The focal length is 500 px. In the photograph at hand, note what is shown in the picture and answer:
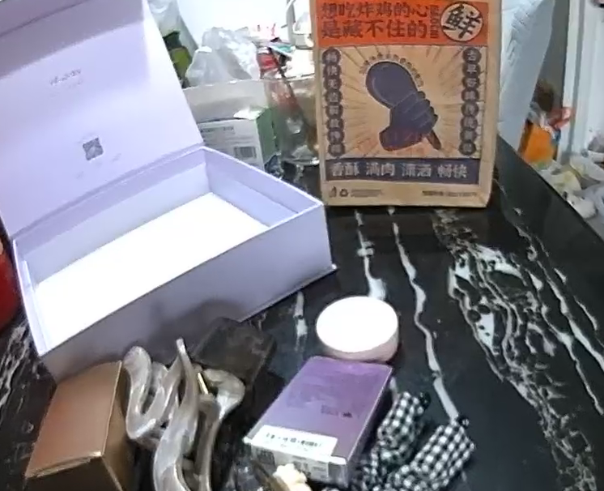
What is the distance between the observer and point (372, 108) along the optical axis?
41.4 cm

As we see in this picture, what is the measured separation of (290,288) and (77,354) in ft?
0.525

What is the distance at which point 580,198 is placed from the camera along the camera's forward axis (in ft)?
5.742

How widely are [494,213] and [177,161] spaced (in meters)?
0.318

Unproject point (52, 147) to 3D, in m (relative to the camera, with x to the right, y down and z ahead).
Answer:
(-0.251, -0.110, 0.454)

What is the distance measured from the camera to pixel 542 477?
8.16 inches

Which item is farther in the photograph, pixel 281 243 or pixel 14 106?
pixel 14 106

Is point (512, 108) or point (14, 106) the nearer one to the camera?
point (14, 106)

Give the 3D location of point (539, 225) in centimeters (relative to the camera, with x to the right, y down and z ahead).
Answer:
(20.5, -2.4, 40.4)

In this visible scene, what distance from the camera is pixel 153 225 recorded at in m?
0.503

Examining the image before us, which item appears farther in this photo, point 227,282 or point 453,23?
point 453,23

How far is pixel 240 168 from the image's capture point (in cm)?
46.1

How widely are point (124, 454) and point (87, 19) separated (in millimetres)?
458

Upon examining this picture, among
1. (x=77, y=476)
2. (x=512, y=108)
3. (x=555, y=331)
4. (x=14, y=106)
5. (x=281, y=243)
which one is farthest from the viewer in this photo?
(x=512, y=108)

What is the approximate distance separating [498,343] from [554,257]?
11.7 centimetres

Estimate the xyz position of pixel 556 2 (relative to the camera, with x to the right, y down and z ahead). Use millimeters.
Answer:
(1033, -1146, 1818)

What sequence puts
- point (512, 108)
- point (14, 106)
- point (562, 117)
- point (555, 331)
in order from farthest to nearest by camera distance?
point (562, 117) → point (512, 108) → point (14, 106) → point (555, 331)

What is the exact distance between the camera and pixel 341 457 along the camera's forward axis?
19.7 centimetres

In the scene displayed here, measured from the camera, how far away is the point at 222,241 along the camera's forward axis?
1.470 ft

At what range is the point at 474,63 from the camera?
37.5 cm

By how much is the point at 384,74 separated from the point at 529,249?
0.188 meters

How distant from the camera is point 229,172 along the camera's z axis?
0.486m

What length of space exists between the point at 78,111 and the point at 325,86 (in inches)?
9.91
